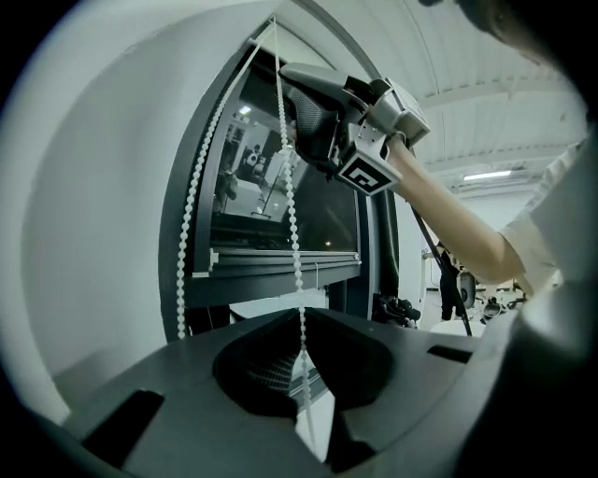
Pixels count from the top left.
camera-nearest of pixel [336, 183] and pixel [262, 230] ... pixel [262, 230]
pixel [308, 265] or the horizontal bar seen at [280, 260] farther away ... pixel [308, 265]
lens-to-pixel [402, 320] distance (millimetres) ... 860
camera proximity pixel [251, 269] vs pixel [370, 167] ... pixel [370, 167]
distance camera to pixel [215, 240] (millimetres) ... 273
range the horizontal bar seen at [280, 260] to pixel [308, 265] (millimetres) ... 103
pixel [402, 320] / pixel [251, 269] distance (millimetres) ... 1214
